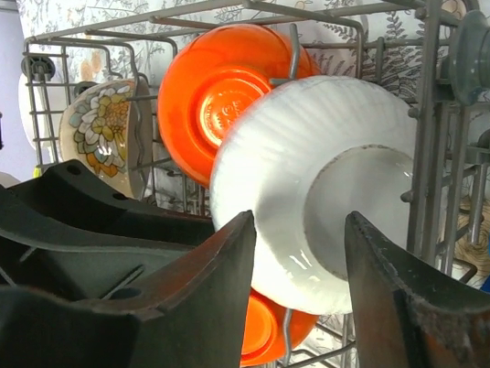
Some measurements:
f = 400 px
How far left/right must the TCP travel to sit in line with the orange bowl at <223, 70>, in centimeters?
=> Left 4.2 cm
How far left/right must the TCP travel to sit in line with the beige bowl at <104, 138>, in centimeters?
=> Left 16.7 cm
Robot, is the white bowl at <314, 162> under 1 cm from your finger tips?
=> No
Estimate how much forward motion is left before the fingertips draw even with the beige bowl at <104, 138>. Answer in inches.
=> 6.1 in
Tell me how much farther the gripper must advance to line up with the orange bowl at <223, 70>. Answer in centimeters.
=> 10.0 cm
